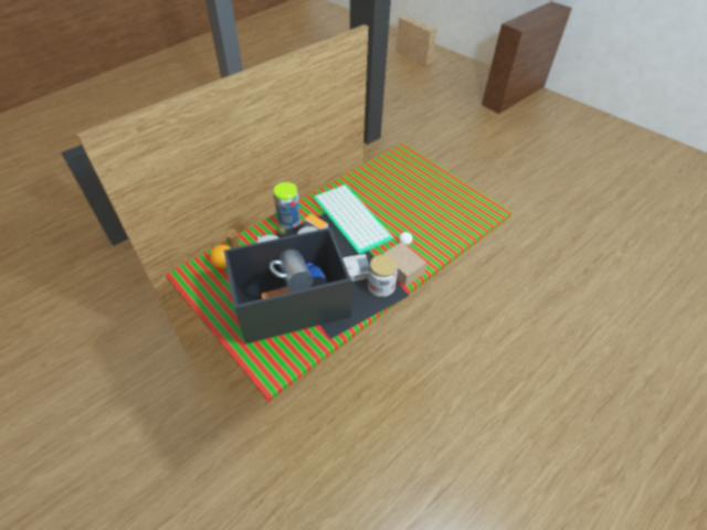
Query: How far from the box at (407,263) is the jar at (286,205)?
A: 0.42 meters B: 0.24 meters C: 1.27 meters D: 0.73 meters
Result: A
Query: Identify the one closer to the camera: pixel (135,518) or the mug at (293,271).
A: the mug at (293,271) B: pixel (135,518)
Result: A
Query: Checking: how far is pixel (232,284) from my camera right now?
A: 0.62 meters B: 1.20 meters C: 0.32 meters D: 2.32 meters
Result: B
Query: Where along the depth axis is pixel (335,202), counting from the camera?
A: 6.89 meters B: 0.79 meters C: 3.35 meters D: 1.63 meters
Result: D
